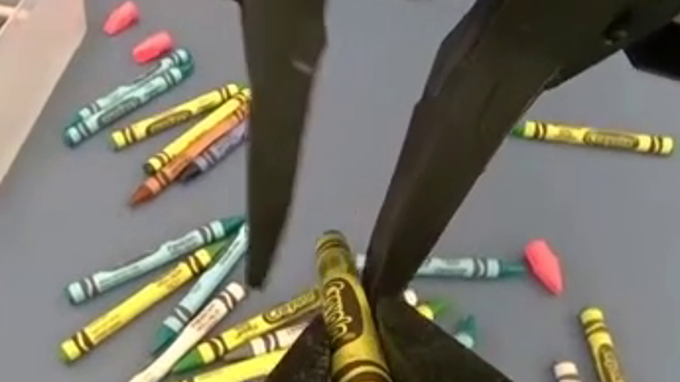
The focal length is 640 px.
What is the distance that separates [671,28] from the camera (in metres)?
0.166

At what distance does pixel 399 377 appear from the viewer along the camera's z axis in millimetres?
81

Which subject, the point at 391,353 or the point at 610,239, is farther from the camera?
the point at 610,239

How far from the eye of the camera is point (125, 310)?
0.897 feet

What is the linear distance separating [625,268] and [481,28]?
0.759 feet

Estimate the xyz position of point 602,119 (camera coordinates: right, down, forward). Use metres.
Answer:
(0.146, -0.040, 0.381)

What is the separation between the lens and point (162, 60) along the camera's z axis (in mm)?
390

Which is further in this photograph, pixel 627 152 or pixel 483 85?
pixel 627 152

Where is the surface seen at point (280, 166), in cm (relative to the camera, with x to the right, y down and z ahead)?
(-1.1, -0.4, 11.7)

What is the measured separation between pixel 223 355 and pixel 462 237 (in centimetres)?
13.0

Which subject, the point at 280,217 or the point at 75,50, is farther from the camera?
the point at 75,50

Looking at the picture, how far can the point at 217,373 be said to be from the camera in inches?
10.21

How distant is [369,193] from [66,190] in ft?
0.518

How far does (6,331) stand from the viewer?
0.267 meters

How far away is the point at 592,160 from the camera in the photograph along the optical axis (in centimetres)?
36.0

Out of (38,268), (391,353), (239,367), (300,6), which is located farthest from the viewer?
(38,268)

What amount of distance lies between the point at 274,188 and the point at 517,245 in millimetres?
226

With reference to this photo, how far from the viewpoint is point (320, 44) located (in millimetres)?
117

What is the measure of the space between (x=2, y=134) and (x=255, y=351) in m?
0.173

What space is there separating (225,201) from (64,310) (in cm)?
9.5

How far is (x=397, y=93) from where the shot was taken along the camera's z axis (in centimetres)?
38.2

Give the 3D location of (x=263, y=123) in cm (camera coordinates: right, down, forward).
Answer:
(-1.4, -1.2, 11.6)

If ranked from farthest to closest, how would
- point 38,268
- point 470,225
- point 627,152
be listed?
1. point 627,152
2. point 470,225
3. point 38,268
